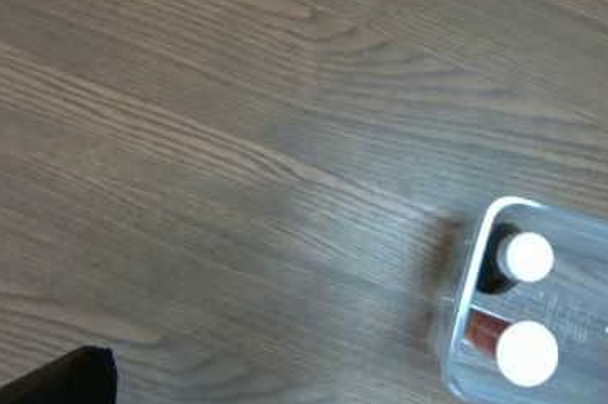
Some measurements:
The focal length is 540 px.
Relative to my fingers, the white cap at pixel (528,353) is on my right.
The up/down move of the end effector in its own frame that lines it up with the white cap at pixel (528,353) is 13.7 cm down.
